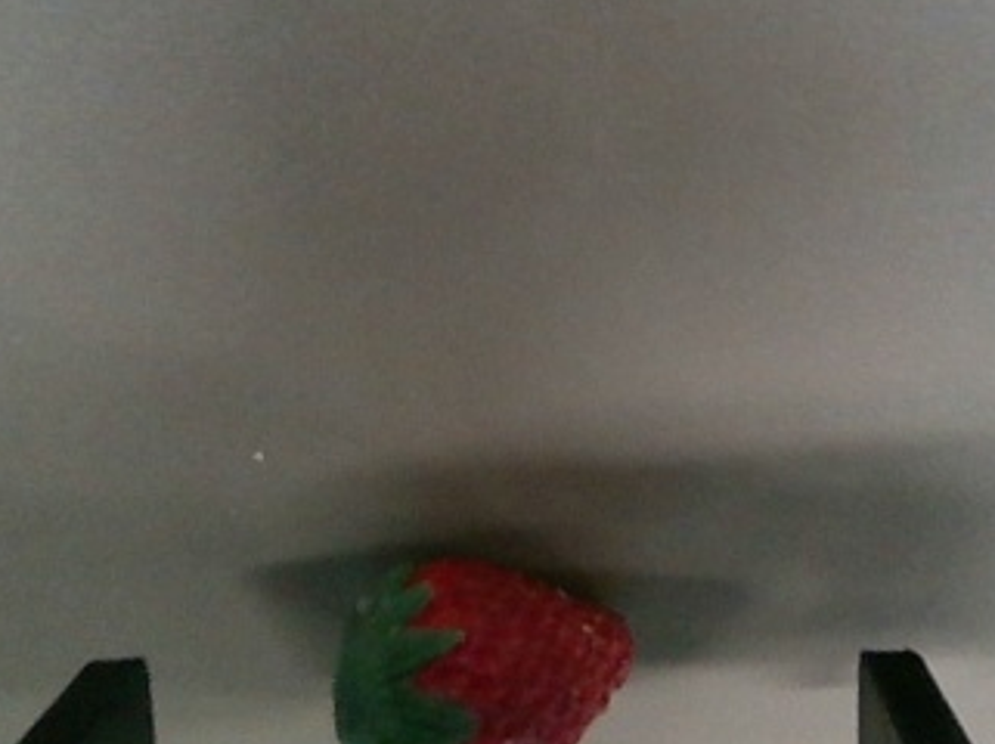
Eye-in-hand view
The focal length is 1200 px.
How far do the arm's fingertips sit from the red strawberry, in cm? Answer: The distance separating the red strawberry from the fingertips is 2.6 cm.
